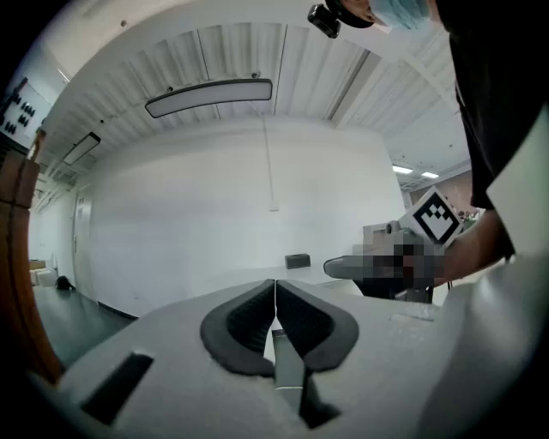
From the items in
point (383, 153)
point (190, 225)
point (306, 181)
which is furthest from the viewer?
point (383, 153)

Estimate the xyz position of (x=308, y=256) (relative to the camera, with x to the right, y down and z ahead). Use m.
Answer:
(0.290, 0.322, 1.068)

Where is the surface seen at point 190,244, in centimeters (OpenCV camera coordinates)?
(-82.3, 24.9, 112.3)

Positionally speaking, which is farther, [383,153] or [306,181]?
[383,153]

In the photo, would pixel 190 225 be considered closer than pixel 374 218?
Yes

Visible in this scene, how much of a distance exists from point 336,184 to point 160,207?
1.957 meters

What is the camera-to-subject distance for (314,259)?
121.0cm

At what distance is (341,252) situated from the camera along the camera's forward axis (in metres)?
1.246

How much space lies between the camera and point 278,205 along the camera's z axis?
122.2 centimetres

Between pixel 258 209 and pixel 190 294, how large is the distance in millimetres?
1103

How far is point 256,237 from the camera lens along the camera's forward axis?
1.186m

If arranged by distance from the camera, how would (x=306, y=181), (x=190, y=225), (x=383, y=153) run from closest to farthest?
1. (x=190, y=225)
2. (x=306, y=181)
3. (x=383, y=153)

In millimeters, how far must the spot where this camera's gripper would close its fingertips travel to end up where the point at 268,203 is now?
1153

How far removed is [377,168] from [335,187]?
0.837m

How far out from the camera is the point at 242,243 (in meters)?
1.169

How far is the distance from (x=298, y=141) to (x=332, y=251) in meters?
1.290

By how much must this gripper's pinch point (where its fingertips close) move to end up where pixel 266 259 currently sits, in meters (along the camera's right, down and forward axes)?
(-0.083, 0.318, 1.056)

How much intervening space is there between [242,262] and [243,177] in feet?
2.754

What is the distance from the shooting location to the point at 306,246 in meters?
1.221

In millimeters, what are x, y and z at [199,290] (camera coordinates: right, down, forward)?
(-728, 691, 1065)

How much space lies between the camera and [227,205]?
1205 millimetres

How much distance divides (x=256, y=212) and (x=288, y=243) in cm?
42.1

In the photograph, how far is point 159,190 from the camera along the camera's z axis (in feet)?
3.785

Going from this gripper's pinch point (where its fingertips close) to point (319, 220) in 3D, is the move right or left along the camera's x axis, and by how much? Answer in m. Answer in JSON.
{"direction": "right", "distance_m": 0.448}

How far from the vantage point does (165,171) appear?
1183mm

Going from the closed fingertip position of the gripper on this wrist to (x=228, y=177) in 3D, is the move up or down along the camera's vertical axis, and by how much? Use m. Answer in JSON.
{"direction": "up", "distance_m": 0.475}
